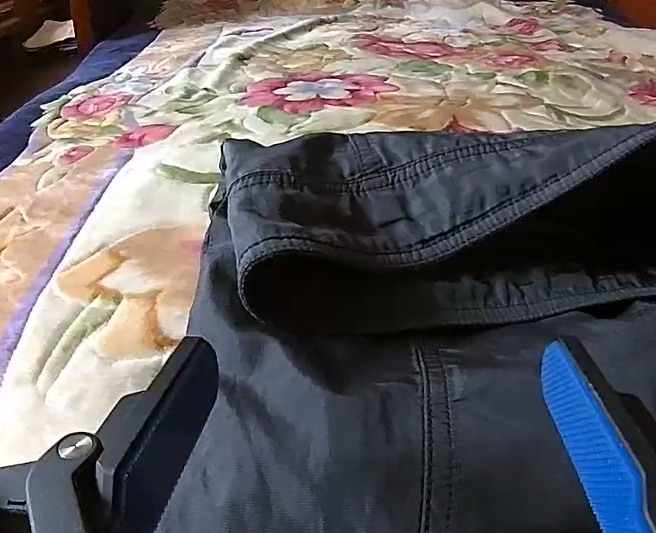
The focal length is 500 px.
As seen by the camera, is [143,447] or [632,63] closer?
[143,447]

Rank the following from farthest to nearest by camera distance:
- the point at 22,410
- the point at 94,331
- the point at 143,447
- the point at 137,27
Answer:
1. the point at 137,27
2. the point at 94,331
3. the point at 22,410
4. the point at 143,447

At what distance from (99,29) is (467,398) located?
4.042ft

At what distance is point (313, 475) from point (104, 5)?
128.7 cm

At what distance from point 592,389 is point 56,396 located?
0.25 m

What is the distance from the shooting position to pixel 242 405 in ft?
0.53

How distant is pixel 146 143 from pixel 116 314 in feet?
0.93

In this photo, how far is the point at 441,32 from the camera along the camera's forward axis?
1029mm

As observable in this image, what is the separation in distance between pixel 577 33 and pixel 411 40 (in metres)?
0.45

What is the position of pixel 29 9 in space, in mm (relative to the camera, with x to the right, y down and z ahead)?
(-1028, -814, 1309)

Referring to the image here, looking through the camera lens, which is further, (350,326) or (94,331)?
(94,331)

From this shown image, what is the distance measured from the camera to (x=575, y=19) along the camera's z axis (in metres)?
1.16

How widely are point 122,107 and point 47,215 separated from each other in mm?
298

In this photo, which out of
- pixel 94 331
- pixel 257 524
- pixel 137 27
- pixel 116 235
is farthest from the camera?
pixel 137 27

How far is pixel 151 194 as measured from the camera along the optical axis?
40.8 centimetres

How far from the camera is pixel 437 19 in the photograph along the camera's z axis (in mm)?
1210

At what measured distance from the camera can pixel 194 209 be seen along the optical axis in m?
0.39

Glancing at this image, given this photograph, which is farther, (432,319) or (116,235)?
(116,235)

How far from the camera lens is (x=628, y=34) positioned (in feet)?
3.03

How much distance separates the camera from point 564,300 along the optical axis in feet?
0.62

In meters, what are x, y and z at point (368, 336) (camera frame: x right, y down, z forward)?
(0.015, 0.027, 0.188)

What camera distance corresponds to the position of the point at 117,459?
0.247 feet

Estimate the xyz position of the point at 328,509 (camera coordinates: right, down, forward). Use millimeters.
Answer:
(-1, 70, 133)
